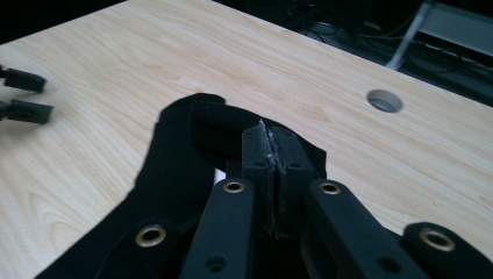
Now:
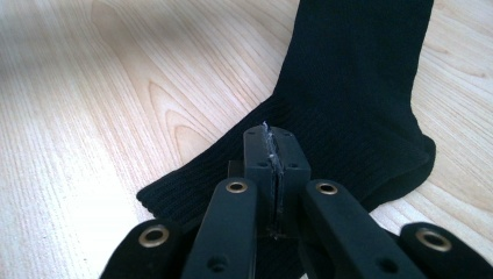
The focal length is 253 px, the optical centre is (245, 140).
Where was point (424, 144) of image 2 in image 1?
hidden
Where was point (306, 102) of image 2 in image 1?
[146, 183]
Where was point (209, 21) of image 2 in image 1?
[81, 131]
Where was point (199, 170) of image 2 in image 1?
[66, 253]
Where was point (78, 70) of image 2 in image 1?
out of view
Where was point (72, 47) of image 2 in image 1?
out of view
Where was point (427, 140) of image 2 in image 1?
hidden
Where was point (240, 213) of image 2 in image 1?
on the gripper
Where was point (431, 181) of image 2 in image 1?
hidden
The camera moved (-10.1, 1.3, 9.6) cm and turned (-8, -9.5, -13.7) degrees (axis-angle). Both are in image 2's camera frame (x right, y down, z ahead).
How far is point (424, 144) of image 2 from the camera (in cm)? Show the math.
Same point in image 1: hidden, so can't triangulate
Depth ≈ 15.9 cm
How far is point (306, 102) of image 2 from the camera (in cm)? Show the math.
Same point in image 1: (146, 183)
Lens distortion: small
With the camera's turn undone = (146, 183) rotated by (8, 9.5, 13.7) degrees = (189, 128)
Disparity in x = 189 - 306 = -117 px
Pixels from centre = 189 - 245 = -56 px
Depth = (focal length * move right - pixels from centre * move ahead) / disparity = (253 * (-10.1) - (-56) * 9.6) / (-117) = (-2555.3 - (-537.6)) / (-117) = -2017.7 / (-117) = 17.2 cm
